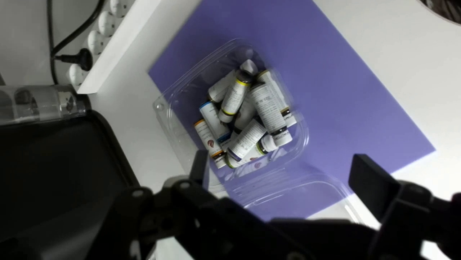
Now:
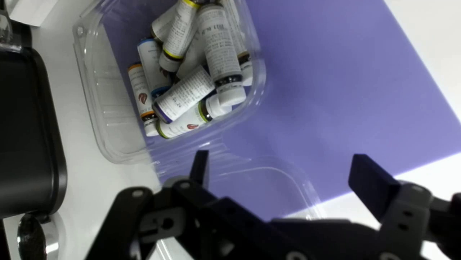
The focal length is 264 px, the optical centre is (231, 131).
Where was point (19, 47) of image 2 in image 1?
[84, 110]
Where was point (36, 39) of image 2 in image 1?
[95, 102]
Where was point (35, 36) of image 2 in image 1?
[93, 100]
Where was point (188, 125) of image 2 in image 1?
[250, 158]
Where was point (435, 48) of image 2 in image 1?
[405, 93]
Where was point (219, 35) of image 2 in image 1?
[268, 104]
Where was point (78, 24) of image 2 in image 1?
[158, 102]
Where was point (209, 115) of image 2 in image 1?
[264, 149]
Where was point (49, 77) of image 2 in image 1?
[114, 131]
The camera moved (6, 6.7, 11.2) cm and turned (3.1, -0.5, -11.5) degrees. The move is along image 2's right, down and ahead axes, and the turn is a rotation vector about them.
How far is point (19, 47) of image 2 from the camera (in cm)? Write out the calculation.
Match in image 1: (84, 110)
Lens distortion: small
Corrected for the turn = (84, 110) rotated by (-3.1, 0.5, 11.5) degrees = (93, 96)
Disparity in x = 93 − 19 = 74 px
Pixels from centre = 93 − 231 = -138 px
Depth = (focal length × move right − pixels from centre × move ahead) ÷ disparity = (264 × 6 − (-138) × 11.2) ÷ 74 = (1584 − (-1545.6)) ÷ 74 = 3129.6 ÷ 74 = 42.3 cm
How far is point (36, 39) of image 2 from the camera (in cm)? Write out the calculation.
Match in image 1: (95, 102)
Lens distortion: small
Corrected for the turn = (95, 102) rotated by (-3.1, 0.5, 11.5) degrees = (106, 90)
Disparity in x = 106 − 36 = 70 px
Pixels from centre = 106 − 231 = -125 px
Depth = (focal length × move right − pixels from centre × move ahead) ÷ disparity = (264 × 6 − (-125) × 11.2) ÷ 70 = (1584 − (-1400)) ÷ 70 = 2984 ÷ 70 = 42.6 cm
